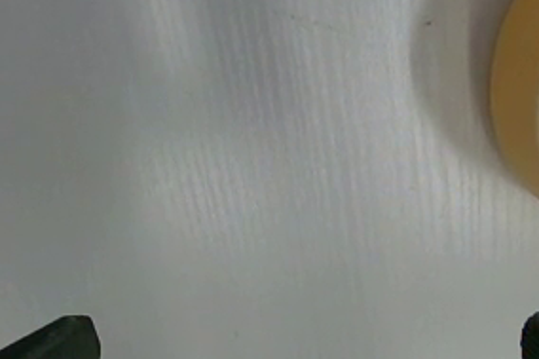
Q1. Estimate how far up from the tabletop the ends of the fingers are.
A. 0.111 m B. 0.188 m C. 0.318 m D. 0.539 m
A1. A. 0.111 m

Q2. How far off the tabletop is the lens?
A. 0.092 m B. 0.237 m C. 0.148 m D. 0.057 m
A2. B. 0.237 m

